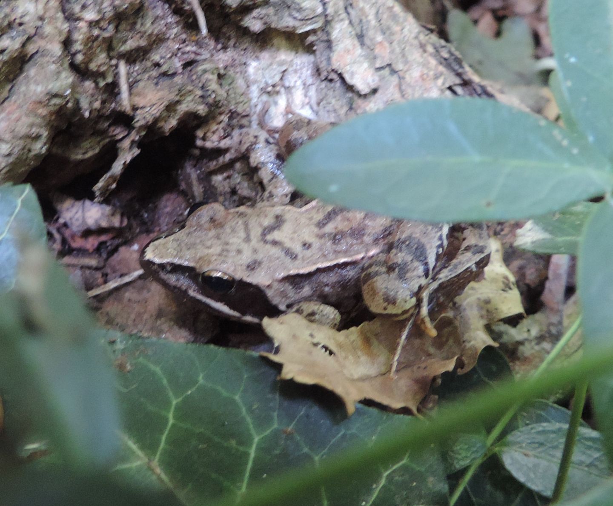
From this photo, how wide is the green leaf at x=546, y=457? Answer in inches.
0.4 inches.
Length of the straight line joining the dry brown leaf at x=379, y=341 and the green leaf at x=546, y=457?
A. 2.4 inches
B. 0.7 inches
C. 1.3 inches
C. 1.3 inches
